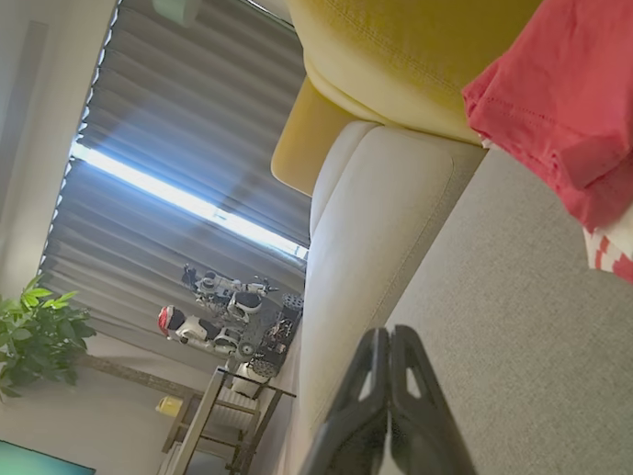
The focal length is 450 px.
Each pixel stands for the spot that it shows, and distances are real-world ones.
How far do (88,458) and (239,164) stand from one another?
2312 mm

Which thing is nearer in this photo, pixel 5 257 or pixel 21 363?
pixel 21 363

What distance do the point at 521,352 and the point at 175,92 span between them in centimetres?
385.1

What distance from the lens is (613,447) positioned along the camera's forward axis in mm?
145

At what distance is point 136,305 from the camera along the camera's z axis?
4.10 m

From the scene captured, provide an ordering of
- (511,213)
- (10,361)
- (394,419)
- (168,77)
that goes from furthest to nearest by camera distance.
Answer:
1. (168,77)
2. (10,361)
3. (511,213)
4. (394,419)

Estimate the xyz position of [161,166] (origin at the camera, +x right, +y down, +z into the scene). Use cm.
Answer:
(-118.3, -53.1, 384.9)

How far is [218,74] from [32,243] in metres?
1.90

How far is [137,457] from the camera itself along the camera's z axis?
2.90 meters

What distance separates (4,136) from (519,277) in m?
3.85

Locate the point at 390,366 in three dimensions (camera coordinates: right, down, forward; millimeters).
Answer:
(14, 25, 85)

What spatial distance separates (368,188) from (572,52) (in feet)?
2.76

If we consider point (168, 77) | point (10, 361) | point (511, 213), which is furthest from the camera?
point (168, 77)

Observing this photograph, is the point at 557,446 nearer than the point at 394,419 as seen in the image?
No

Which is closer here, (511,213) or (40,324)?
(511,213)

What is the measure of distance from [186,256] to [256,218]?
2.229 feet

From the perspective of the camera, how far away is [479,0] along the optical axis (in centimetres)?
50.7

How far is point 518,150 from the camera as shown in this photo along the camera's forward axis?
9.37 inches

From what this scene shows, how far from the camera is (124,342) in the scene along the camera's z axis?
407.2 cm

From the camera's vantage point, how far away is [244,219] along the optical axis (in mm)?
3935

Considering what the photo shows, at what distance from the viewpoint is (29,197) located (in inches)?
145.49

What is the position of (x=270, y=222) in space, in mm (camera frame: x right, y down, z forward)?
(-368, -114, 3939)

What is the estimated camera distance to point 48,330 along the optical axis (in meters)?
3.24
